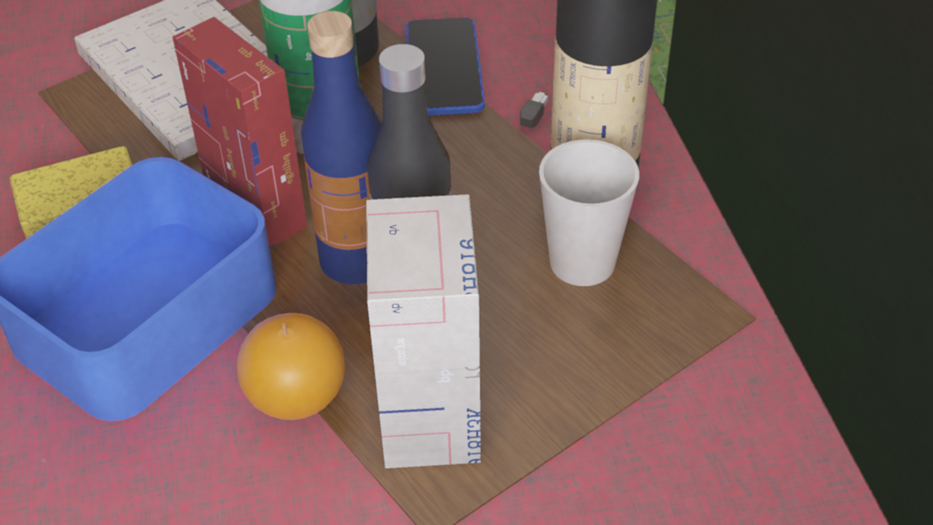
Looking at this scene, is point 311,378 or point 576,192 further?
point 576,192

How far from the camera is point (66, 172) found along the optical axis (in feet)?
3.50

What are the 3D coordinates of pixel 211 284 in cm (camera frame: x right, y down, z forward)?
(-18.8, 1.6, 93.1)

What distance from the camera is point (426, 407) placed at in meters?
0.85

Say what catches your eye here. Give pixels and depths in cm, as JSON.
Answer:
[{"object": "phone", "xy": [449, 64], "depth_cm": 120.1}, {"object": "bin", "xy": [130, 280], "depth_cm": 102.0}]

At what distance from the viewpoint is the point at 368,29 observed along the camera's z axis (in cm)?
119.6

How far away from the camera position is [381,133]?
2.896 ft

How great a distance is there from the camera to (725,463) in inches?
35.28

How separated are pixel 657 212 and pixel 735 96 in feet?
1.53

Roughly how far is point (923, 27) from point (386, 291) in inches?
21.93

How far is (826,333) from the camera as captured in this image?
135.2 cm

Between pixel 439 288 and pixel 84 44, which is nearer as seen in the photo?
pixel 439 288

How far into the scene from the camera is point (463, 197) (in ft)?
2.72

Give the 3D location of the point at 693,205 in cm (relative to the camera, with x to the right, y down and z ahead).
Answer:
(19.3, -4.9, 107.8)

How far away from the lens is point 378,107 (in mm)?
1171

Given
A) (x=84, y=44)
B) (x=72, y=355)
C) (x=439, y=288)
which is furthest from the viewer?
(x=84, y=44)

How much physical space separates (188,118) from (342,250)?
24.1 cm

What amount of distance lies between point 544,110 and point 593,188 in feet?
0.59
